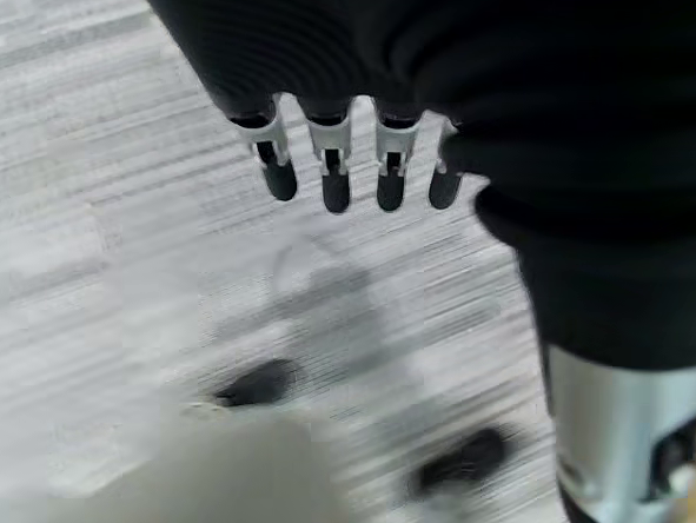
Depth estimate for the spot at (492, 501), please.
roughly 51.9 cm
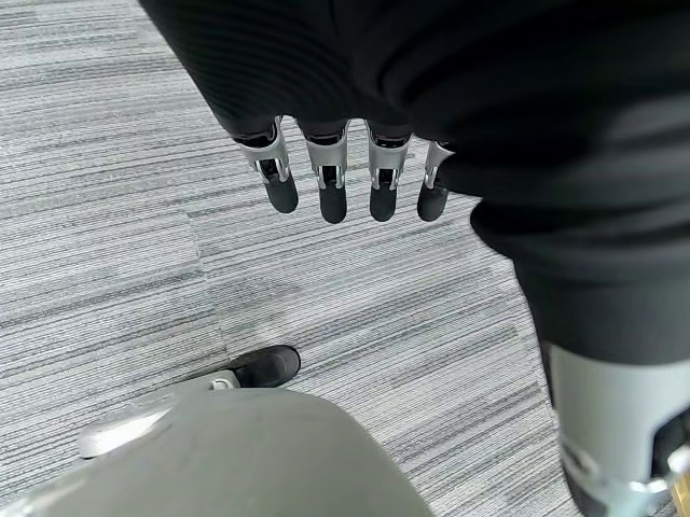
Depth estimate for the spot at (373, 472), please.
roughly 15.7 cm
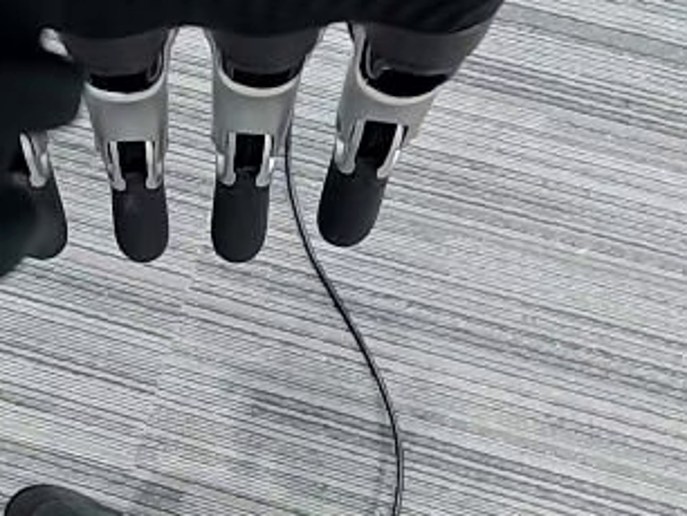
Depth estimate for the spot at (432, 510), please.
roughly 58.6 cm
